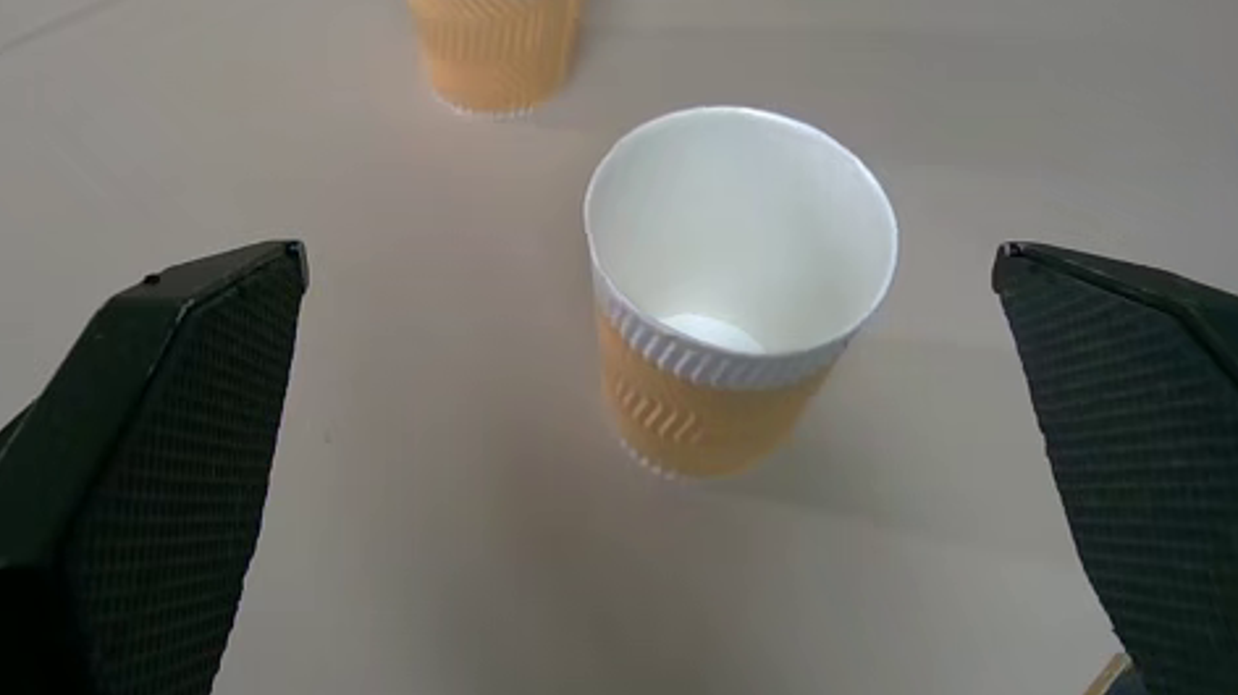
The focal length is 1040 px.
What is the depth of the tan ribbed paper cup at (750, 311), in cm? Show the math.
True size ~ 8.6 cm
Edge pixels: (727, 108), (766, 452)
Size in the image = sqrt((766 - 727)**2 + (452 - 108)**2) = 346 px
Depth = focal length * true size / size in the image = 1040 * 8.6 / 346 = 25.8 cm
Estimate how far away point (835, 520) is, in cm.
28.5
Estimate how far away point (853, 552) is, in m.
0.280
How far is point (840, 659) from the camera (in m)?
0.264
